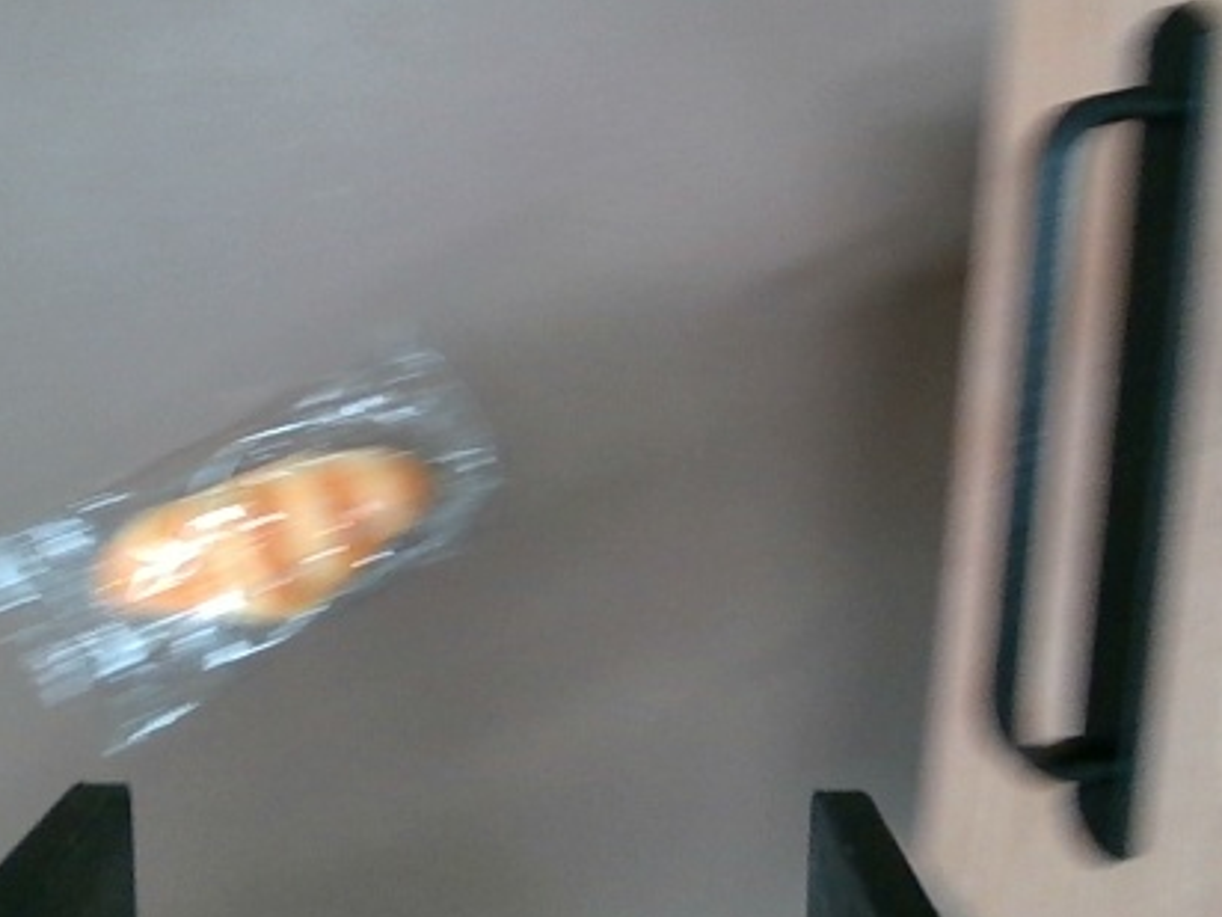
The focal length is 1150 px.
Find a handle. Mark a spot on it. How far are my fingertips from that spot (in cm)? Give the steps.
Where the fingertips would meet: at (462, 749), depth ≈ 16.3 cm
Handle: at (1095, 764), depth ≈ 25.5 cm
Ahead = object depth - fingertip depth = 25.5 - 16.3 = 9.2 cm
Right of the fingertips ≈ 13.4 cm
Down from the fingertips ≈ 3.3 cm
Total distance = sqrt(ahead^2 + right^2 + down^2) = sqrt(9.2^2 + 13.4^2 + 3.3^2) = 16.6 cm
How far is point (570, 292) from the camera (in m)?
0.49
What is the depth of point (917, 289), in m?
0.52
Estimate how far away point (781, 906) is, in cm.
54.5
